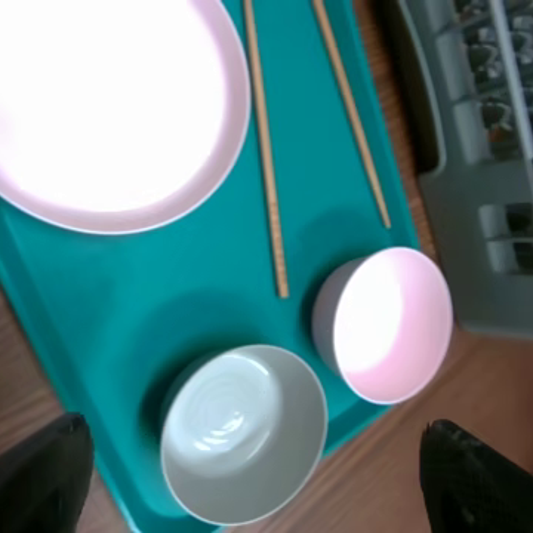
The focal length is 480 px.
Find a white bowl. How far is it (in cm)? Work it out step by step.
Location: (246, 419)
Opposite edges: (163, 435), (324, 435)
Apparent size = 324 - 163 = 161 px
True size ≈ 11.2 cm
Depth = focal length * true size / apparent size = 480 * 11.2 / 161 = 33.4 cm
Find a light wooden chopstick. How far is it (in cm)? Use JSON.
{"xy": [322, 22], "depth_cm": 37.3}
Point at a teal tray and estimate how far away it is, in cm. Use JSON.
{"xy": [133, 302], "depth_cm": 32.2}
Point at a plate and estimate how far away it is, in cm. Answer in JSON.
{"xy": [91, 95], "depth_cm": 29.9}
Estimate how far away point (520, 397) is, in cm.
51.8
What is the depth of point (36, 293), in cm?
29.3
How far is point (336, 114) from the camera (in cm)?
38.7
